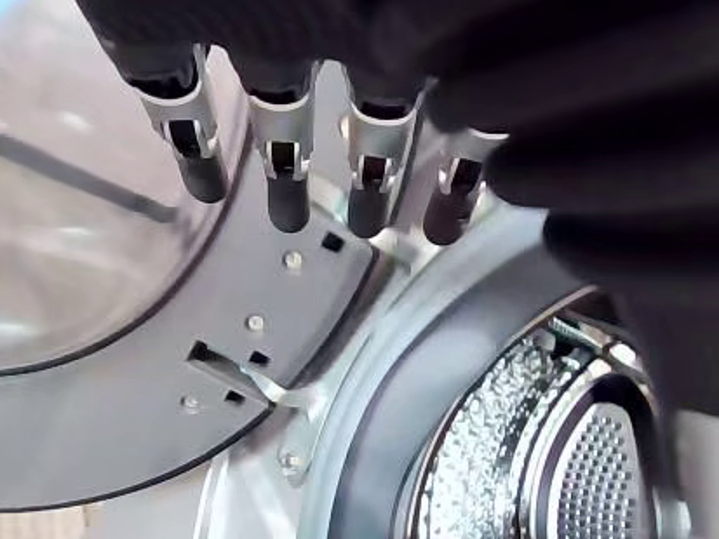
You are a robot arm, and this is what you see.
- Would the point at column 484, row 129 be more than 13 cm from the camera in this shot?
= No.
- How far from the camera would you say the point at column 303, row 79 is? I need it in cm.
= 12.6
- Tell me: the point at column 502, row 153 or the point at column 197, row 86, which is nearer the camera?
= point at column 502, row 153
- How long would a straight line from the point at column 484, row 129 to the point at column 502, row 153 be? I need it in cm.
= 0.4
